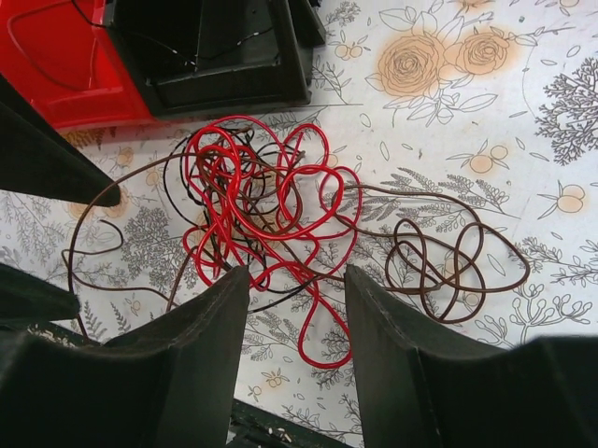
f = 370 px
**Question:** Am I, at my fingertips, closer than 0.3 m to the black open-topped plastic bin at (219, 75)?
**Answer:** Yes.

